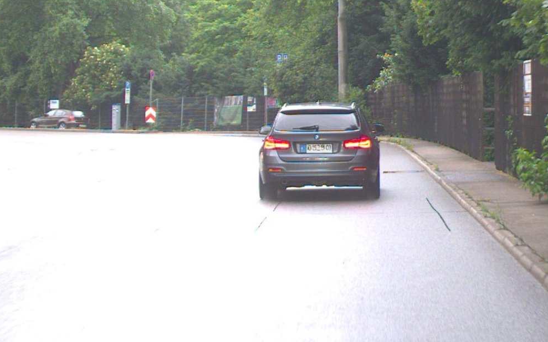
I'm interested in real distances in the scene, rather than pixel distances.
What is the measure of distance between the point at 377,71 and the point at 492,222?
53557 millimetres

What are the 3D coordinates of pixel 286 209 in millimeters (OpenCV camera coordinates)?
(174, 514, 25487)

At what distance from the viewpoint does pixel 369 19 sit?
78.0 metres

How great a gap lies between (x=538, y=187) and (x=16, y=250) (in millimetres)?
10645

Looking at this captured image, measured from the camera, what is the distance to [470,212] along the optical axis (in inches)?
946

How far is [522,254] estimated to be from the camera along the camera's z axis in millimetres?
18086

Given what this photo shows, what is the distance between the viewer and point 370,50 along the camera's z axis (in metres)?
78.1

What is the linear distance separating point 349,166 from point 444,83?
33395 millimetres

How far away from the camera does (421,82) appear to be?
216 ft

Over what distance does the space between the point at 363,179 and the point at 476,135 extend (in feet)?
66.9

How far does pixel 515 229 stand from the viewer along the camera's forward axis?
20390 millimetres

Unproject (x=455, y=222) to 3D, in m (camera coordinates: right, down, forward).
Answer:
(2.16, 0.61, 22.60)

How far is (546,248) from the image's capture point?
17.3 m

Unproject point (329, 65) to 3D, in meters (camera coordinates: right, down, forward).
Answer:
(2.34, -4.43, 79.79)

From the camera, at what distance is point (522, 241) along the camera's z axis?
1860 centimetres

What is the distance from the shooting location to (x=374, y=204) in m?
26.2
